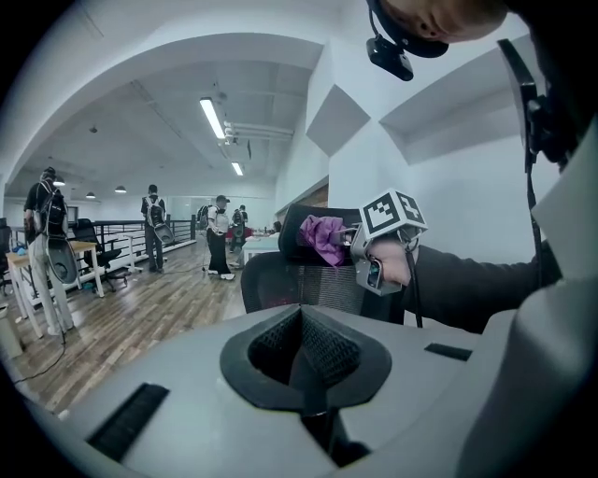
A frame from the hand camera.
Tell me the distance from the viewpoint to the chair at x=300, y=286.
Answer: The chair at x=300, y=286 sits about 363 mm away.
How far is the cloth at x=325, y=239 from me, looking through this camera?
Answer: 350 mm from the camera.
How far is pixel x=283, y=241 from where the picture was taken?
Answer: About 336 mm from the camera.
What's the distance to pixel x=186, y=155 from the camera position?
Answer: Approximately 3446 mm.
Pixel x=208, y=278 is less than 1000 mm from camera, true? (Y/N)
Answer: N.
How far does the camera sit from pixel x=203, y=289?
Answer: I'd say 1891 mm.
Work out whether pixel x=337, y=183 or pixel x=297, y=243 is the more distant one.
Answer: I think pixel x=337, y=183.
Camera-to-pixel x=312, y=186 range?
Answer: The depth is 1358 mm.
